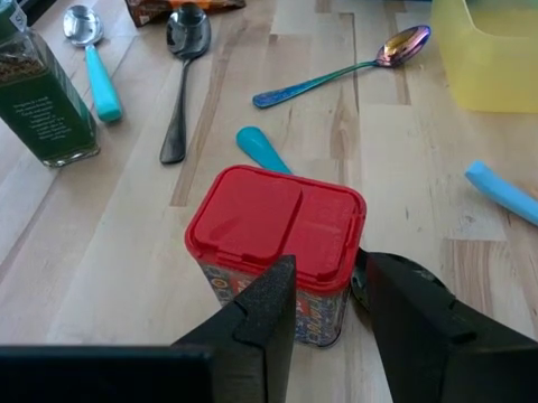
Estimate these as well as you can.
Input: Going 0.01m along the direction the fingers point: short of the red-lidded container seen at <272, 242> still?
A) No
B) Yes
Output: B)
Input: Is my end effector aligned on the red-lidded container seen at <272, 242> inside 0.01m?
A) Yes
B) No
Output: B)
